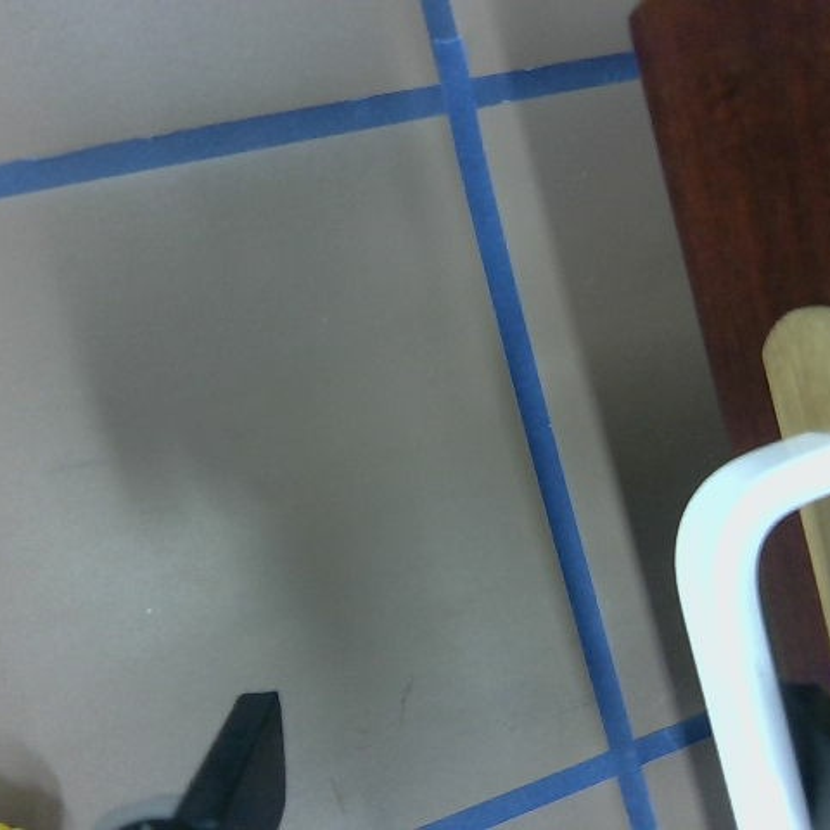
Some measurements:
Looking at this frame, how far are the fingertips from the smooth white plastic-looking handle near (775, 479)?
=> Roughly 3 inches
